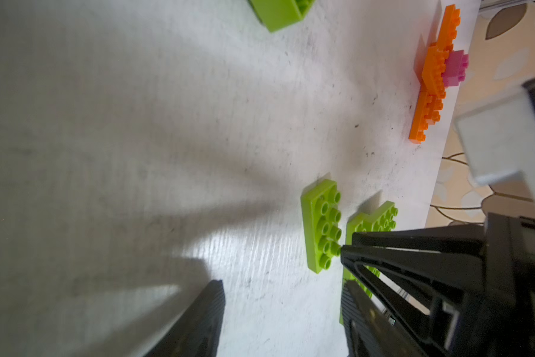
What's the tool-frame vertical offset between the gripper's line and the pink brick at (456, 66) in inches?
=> up 3.6 inches
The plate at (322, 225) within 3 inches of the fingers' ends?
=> yes
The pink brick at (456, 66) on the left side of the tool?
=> no
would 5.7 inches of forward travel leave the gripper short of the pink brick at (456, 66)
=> yes
